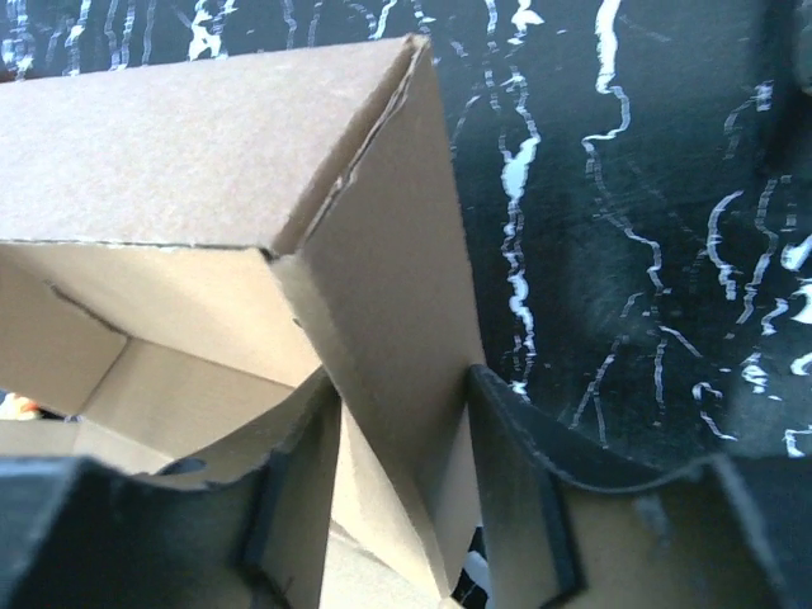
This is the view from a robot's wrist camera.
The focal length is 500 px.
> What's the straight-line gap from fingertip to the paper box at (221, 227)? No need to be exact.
roughly 3 inches
